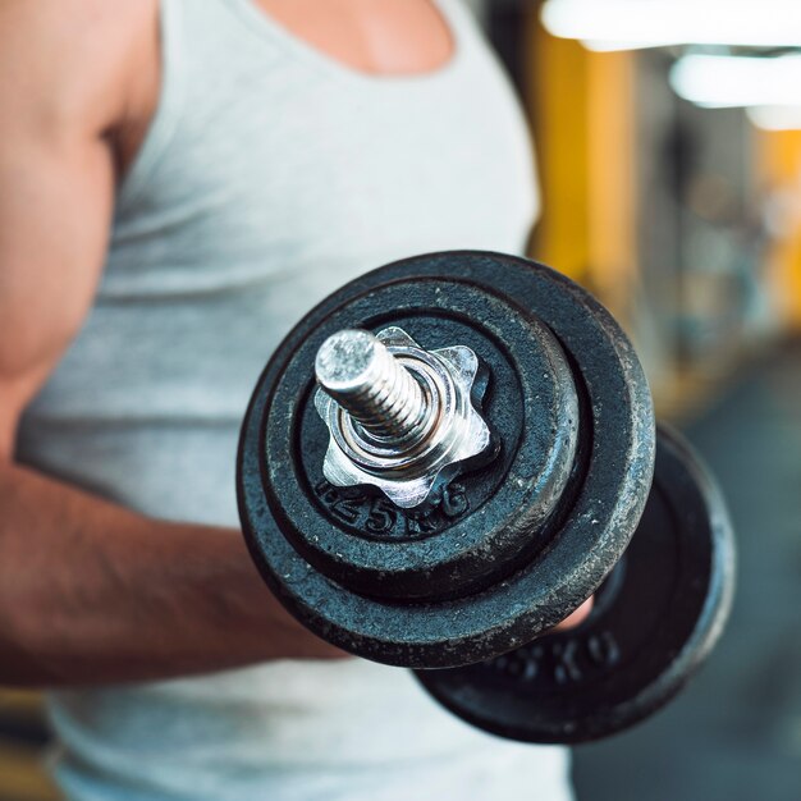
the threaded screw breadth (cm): 3
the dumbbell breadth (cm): 19
